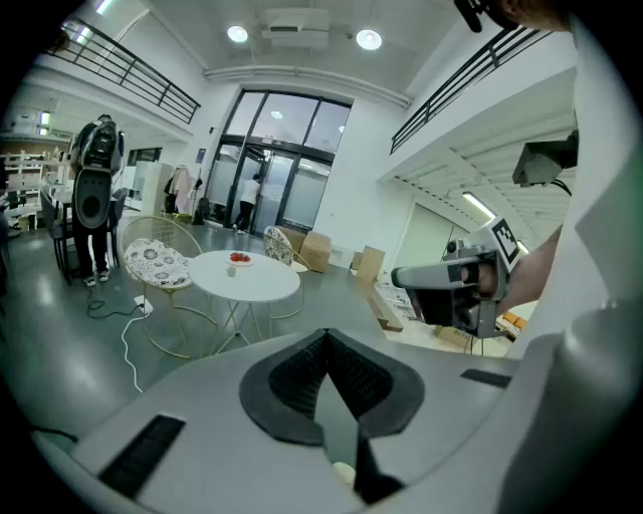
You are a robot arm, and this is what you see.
the depth at pixel (246, 205)?
3.8 meters.
Going by depth from the camera, is pixel (289, 235) the nearer one relative to pixel (440, 137)?
No.
I want to know how far pixel (224, 232) is from the camera.
3.6 meters.
distance from camera to pixel (236, 182)?
3.7 meters.
Estimate depth: pixel (393, 259).
4.0 meters.
Determine whether pixel (344, 355) is located at a distance greater than 0.2 meters from the camera.
No.
